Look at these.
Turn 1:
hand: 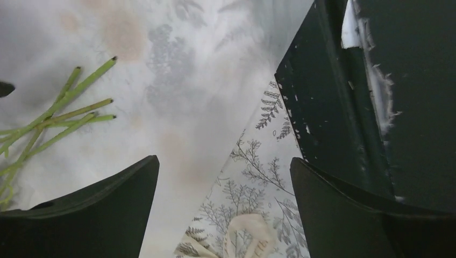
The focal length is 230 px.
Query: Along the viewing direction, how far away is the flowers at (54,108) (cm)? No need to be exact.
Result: 23 cm from the camera.
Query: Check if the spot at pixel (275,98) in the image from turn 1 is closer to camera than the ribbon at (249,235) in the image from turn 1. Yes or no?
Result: Yes
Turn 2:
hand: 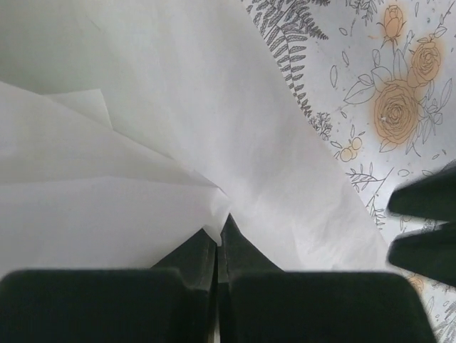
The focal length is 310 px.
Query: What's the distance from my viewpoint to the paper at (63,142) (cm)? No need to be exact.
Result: Depth: 13 cm.
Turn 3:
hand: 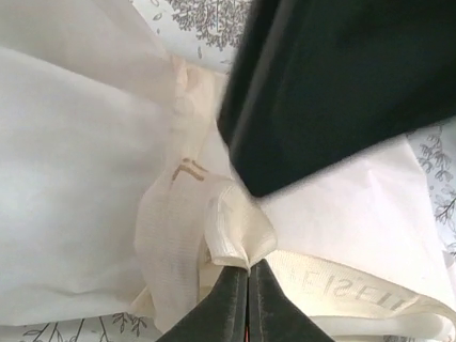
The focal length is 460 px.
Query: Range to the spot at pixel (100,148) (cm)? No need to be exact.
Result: Its depth is about 16 cm.
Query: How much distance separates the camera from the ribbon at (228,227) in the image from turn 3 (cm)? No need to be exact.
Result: 13 cm, roughly.
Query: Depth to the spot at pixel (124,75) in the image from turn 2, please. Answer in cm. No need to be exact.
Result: Roughly 14 cm.
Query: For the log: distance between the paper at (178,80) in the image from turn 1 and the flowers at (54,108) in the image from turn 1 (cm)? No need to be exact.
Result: It's about 14 cm.
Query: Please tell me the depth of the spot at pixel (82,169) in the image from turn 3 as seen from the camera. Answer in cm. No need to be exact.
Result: I'd estimate 16 cm.
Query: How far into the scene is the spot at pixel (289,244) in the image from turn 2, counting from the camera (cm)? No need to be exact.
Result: Around 19 cm.
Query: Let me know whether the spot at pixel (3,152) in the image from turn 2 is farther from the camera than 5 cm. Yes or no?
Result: Yes
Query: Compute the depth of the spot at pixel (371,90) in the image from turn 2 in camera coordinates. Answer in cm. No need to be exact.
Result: Maybe 19 cm.
